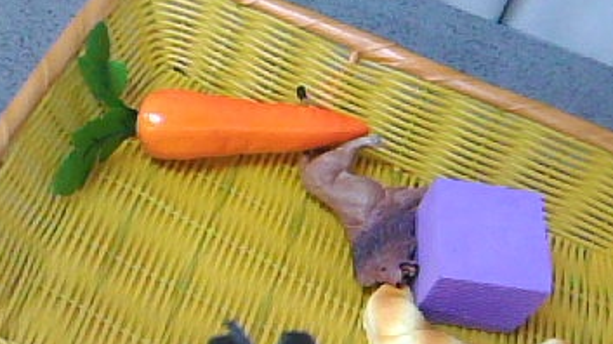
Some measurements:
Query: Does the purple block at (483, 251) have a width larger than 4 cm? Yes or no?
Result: Yes
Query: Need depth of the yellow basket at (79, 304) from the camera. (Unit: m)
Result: ~0.437 m
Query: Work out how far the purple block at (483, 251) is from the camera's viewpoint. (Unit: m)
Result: ~0.439 m
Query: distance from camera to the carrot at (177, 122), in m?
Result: ~0.477 m
